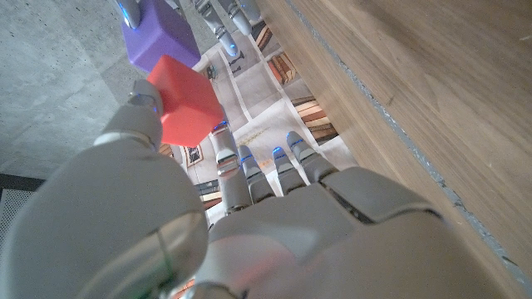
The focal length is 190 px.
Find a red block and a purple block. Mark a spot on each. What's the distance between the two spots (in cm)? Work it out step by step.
Red block: at (193, 115), depth ≈ 11.9 cm
Purple block: at (161, 36), depth ≈ 13.8 cm
Gap in the image plane ≈ 6.5 cm
Depth gap = 13.8 − 11.9 = 1.9 cm
Straight-line distance = √(gap in the image plane² + depth gap²) = √(6.5² + 1.9²) = 6.8 cm
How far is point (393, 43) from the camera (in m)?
0.20
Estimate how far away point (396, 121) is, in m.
0.26
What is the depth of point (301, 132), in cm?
60.1
